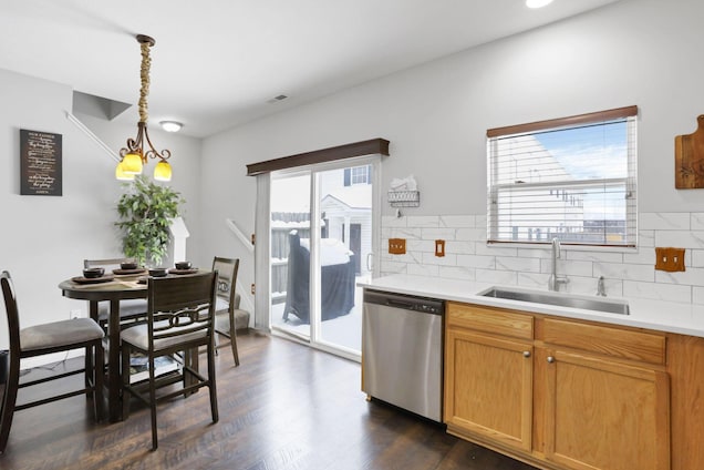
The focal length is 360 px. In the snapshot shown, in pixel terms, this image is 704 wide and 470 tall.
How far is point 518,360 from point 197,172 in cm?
502

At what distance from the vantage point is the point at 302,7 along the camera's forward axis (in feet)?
7.53

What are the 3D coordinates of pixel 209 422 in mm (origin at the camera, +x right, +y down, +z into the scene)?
(-931, 1229, 2376)

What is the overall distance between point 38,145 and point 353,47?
308 centimetres

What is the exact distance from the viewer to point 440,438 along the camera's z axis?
2.23m

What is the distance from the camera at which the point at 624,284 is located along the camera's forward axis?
2147 mm

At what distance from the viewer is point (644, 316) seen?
170 centimetres

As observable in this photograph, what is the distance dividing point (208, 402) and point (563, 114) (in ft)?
10.4

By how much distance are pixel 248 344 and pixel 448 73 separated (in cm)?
331

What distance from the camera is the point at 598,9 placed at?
2.24 metres

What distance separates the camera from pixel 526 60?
8.22 feet

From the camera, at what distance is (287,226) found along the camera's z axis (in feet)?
14.0

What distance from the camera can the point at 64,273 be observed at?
3590 mm

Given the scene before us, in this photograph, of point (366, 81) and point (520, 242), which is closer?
point (520, 242)

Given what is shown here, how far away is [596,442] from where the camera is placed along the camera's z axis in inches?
68.9

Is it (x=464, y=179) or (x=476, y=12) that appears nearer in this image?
(x=476, y=12)

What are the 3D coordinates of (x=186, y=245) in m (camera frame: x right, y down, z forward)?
(-2.45, 0.16, 5.37)

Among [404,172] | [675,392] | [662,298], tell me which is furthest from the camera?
[404,172]

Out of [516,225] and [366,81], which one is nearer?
[516,225]

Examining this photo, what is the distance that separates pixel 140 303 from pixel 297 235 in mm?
1688

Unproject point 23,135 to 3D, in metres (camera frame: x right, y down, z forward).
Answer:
(-3.00, -0.91, 3.33)

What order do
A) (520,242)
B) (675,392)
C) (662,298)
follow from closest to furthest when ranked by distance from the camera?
(675,392) → (662,298) → (520,242)

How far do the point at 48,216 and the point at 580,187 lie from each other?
4.54 metres
